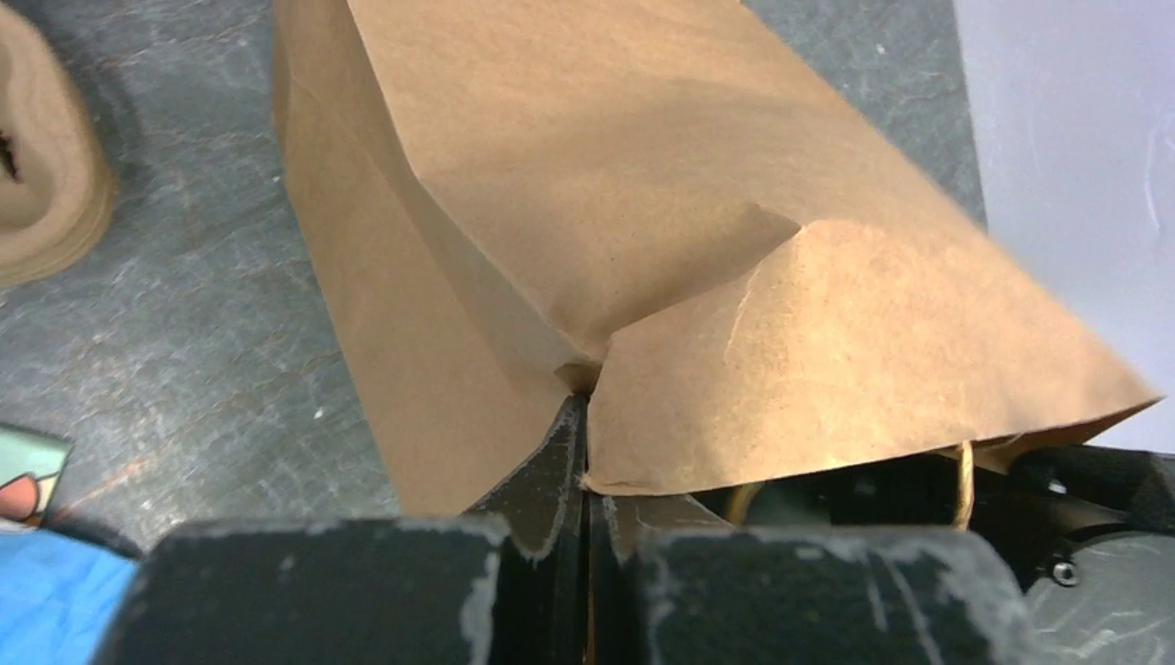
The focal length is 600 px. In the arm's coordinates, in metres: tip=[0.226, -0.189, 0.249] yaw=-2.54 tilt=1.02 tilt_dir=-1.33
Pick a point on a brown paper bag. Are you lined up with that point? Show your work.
Brown paper bag: pixel (597, 193)
Spot straight below the gripper: (589, 409)
Error right in the picture ≈ -0.011 m
Error up in the picture ≈ 0.048 m
Picture right, in the arm's axes = (cos(yaw), sin(yaw)) = (cos(-2.54), sin(-2.54)) = (-0.824, -0.566)
Picture up, in the arm's axes = (-sin(yaw), cos(yaw)) = (0.566, -0.824)
Move = error right × picture right + error up × picture up = -0.011 × (-0.824, -0.566) + 0.048 × (0.566, -0.824) = (0.036, -0.033) m
Goal = tip + move = (0.226, -0.189) + (0.036, -0.033) = (0.262, -0.222) m
Distance to move = √(0.036² + (-0.033)²) = 0.049 m
Lined up (within 0.02 m)? 0.049 ≥ 0.02, so no
